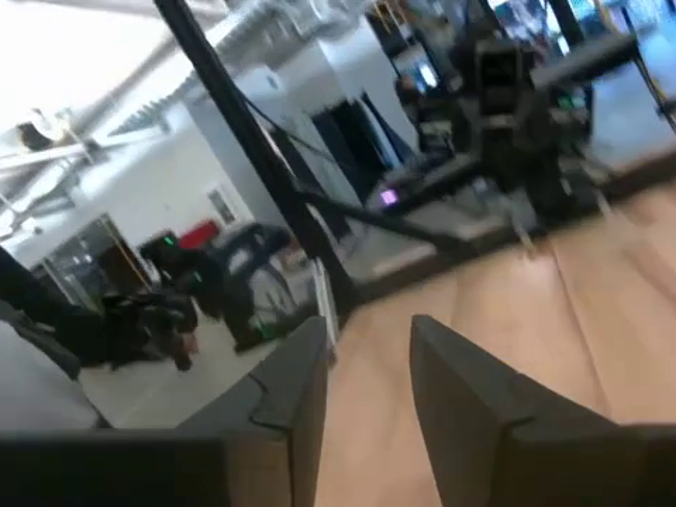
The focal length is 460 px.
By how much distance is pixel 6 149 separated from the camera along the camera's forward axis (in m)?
4.32

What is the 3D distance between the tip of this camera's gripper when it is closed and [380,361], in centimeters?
48.5

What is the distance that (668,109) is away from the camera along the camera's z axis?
112.8 centimetres

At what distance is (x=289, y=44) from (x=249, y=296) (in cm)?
501.0

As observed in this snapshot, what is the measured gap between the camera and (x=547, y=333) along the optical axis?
44.7cm

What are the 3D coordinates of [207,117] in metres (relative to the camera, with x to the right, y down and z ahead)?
(-1.492, -1.553, 5.199)

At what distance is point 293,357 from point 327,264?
706 mm

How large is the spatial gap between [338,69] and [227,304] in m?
4.88

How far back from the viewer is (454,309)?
60.0cm

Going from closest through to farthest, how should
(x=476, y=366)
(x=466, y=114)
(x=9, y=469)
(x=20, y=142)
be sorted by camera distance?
(x=9, y=469)
(x=476, y=366)
(x=466, y=114)
(x=20, y=142)

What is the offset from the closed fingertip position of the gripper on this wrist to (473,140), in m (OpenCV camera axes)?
(0.135, -0.139, 0.377)

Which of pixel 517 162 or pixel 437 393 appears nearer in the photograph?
pixel 437 393

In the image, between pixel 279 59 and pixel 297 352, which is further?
pixel 279 59

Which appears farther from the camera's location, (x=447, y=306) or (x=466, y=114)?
(x=447, y=306)

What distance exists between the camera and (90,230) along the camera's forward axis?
5001 mm

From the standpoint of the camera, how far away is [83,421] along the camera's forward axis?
52.3 centimetres

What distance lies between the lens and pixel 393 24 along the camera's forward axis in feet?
16.20

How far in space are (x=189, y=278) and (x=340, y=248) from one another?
30.2cm

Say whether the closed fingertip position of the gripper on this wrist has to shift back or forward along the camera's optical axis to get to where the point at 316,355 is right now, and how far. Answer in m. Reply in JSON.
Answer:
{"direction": "back", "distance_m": 0.028}

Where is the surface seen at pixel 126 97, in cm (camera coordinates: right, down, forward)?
(-226.9, -166.4, 482.9)

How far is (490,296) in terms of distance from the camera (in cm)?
58.0

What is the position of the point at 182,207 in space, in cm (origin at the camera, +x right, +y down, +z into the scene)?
(-179.4, -52.6, 522.9)

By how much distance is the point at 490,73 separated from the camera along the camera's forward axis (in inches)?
19.89

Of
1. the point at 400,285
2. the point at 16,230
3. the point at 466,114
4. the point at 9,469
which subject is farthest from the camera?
the point at 16,230

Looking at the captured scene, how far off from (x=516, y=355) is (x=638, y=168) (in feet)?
1.28

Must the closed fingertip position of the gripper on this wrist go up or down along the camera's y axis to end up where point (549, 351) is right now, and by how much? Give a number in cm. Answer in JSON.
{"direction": "down", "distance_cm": 7.1}

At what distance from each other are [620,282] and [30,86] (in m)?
4.81
